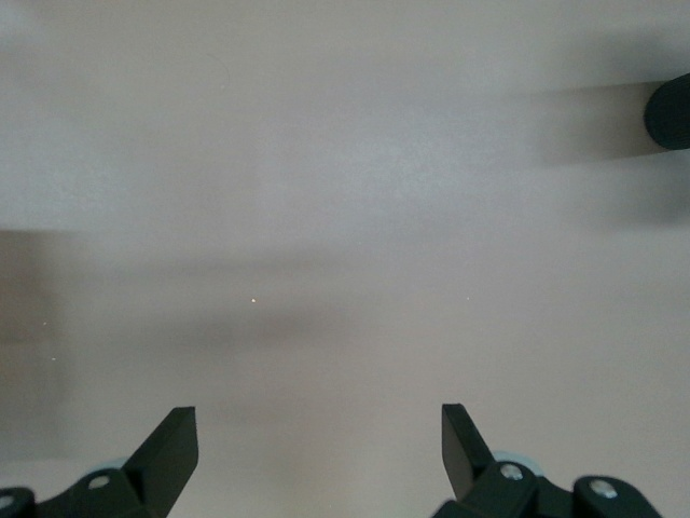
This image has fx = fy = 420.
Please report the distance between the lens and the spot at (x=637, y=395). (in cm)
62.2 cm

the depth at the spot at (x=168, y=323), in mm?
611 mm

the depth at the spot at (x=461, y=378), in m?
0.620 m

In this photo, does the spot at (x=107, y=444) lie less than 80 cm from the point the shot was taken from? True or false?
True

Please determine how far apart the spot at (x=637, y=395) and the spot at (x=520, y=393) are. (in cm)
17.8 cm

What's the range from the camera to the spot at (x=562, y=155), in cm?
57.6 cm

